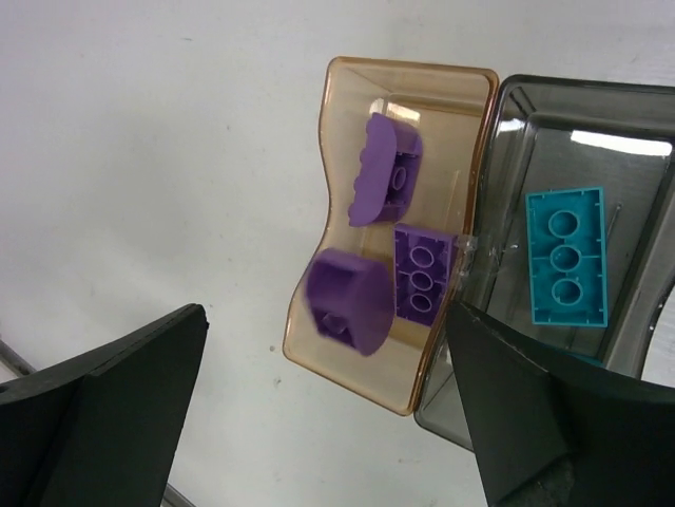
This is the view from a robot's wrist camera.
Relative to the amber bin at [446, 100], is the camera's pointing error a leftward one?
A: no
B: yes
B

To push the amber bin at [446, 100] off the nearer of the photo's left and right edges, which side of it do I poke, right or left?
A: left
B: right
A

